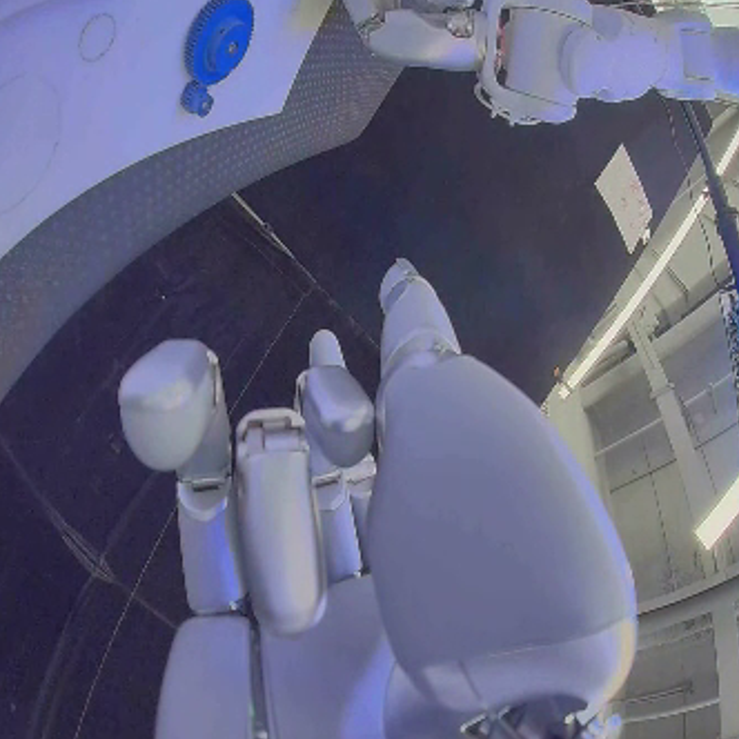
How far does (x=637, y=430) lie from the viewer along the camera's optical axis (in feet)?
6.075

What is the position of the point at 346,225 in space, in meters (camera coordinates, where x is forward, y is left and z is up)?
(0.939, 0.081, 0.369)

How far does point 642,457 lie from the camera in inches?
69.62

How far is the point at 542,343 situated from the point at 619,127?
72.9 centimetres

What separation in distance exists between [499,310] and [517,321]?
7.9cm

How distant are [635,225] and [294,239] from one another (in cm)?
125.3

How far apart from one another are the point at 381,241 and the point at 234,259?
457 mm

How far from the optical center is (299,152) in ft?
1.544

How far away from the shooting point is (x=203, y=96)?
0.184 m

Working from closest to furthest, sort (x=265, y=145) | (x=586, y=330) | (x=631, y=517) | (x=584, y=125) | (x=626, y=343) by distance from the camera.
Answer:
(x=265, y=145)
(x=584, y=125)
(x=586, y=330)
(x=631, y=517)
(x=626, y=343)

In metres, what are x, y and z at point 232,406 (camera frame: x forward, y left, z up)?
(0.746, 0.356, -0.072)

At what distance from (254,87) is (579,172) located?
40.34 inches

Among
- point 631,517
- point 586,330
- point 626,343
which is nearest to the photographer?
point 586,330

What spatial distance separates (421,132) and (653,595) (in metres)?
2.636

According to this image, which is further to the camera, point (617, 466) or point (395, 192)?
point (617, 466)

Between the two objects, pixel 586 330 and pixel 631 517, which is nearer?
pixel 586 330

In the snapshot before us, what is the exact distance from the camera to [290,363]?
0.892m

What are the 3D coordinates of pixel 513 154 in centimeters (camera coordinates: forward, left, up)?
(80.1, -43.5, 55.8)

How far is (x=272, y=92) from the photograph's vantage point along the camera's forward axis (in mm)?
286

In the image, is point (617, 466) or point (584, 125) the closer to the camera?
point (584, 125)

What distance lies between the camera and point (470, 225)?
0.897 metres

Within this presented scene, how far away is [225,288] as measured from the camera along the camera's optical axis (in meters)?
0.819

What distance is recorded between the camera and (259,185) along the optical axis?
0.897 meters
